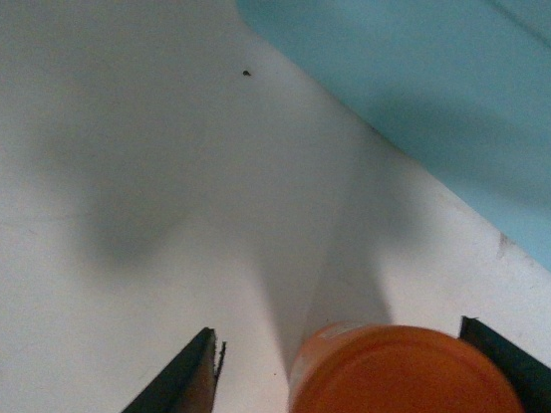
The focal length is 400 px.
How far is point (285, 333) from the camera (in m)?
0.149
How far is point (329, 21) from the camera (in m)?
0.128
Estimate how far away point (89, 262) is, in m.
0.149
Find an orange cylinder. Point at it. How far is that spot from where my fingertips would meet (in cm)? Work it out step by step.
Where the fingertips would meet: pixel (320, 332), depth ≈ 10.0 cm
Orange cylinder: pixel (409, 408), depth ≈ 7.3 cm
Ahead = object depth - fingertip depth = 7.3 - 10.0 = -2.7 cm
Right of the fingertips ≈ 1.4 cm
Down from the fingertips ≈ 0.8 cm
Distance = √(ahead² + right² + down²) = √((-2.7)² + 1.4² + 0.8²) = 3.1 cm
